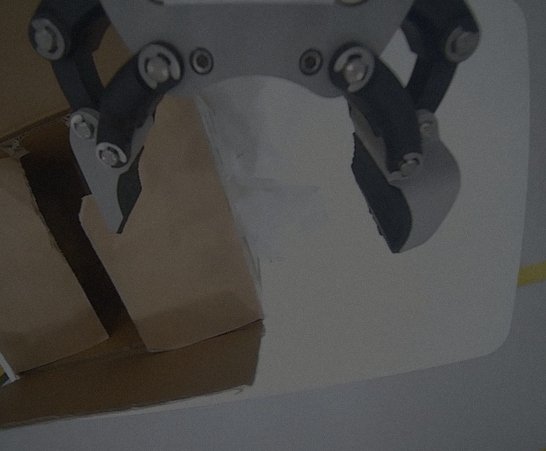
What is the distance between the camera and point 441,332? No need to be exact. 46 cm
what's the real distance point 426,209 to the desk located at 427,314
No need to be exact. 45 cm
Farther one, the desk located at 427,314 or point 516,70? the desk located at 427,314
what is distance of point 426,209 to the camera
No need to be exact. 9 cm
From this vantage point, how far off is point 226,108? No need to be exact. 36 cm
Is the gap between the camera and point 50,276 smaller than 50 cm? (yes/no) yes
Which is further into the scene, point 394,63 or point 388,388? point 388,388
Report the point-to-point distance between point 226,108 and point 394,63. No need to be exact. 23 cm
